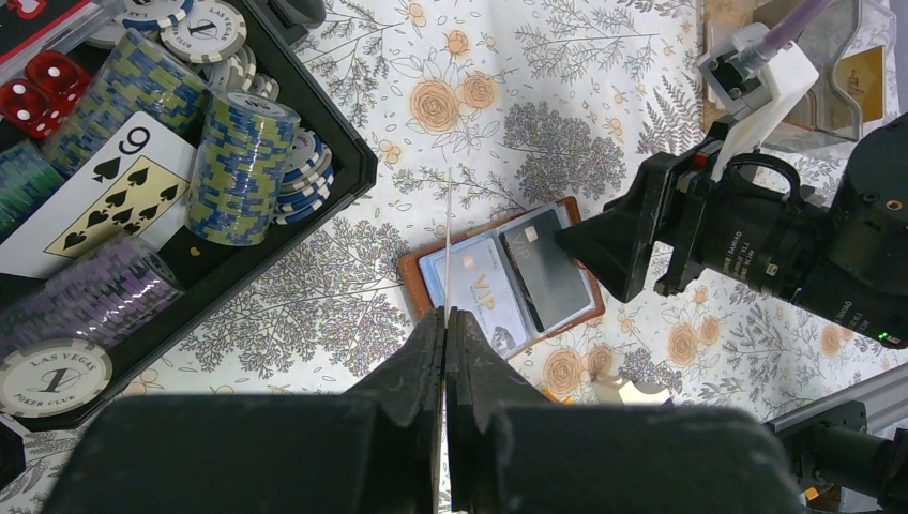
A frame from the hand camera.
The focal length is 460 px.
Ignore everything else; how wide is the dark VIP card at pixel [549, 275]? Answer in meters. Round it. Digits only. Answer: 0.05
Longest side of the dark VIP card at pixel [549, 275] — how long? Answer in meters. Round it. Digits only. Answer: 0.08
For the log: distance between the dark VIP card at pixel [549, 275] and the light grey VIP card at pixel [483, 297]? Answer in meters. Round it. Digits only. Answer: 0.05
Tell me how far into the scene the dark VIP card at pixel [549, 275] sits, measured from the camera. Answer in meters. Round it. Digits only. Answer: 0.35
